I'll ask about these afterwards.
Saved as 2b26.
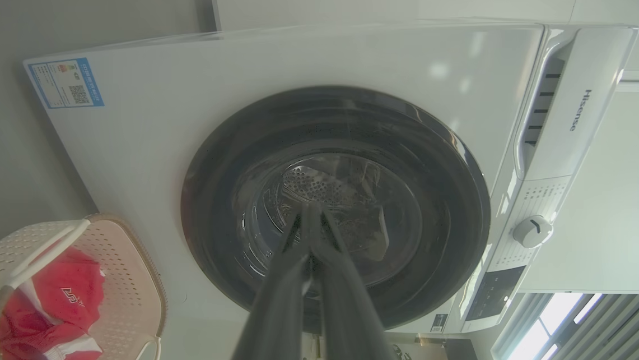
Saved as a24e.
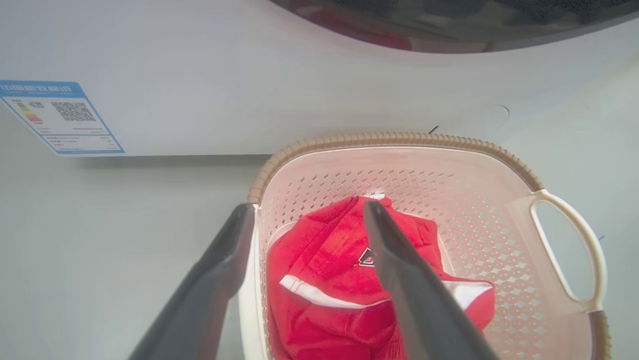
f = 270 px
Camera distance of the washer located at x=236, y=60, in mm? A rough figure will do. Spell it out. two hundred fifteen millimetres
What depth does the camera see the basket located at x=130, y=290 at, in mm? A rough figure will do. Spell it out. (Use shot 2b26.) five hundred six millimetres
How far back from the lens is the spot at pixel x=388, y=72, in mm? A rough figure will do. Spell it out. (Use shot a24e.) two hundred forty-eight millimetres
